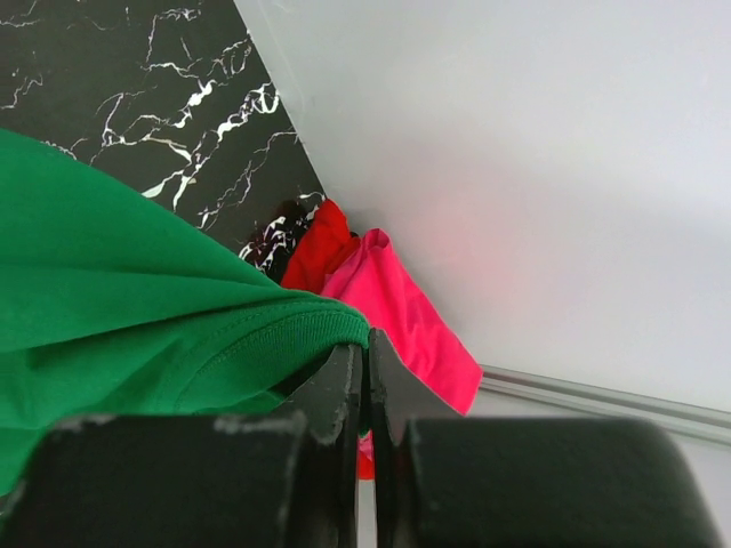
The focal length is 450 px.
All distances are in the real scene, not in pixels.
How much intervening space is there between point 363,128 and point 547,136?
167mm

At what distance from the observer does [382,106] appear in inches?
15.64

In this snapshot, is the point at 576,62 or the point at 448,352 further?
the point at 448,352

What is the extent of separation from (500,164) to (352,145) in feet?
0.486

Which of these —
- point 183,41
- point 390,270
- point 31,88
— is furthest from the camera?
point 390,270

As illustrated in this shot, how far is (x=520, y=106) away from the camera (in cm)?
34.1

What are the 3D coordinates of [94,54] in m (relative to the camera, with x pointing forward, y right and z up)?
(0.298, -0.186, 0.151)

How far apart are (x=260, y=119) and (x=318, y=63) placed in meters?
0.076

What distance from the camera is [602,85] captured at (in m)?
0.304

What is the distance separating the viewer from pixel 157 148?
340 millimetres

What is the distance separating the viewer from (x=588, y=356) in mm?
510

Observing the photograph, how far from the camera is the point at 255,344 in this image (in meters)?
0.149

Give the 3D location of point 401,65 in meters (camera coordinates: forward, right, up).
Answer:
(0.361, 0.026, 0.173)

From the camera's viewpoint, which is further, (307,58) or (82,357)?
(307,58)

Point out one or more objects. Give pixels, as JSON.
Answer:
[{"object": "green cloth", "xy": [114, 287]}]

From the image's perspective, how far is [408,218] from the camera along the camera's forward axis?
48.2cm

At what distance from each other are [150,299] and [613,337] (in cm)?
45.8

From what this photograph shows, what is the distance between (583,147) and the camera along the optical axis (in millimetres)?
342
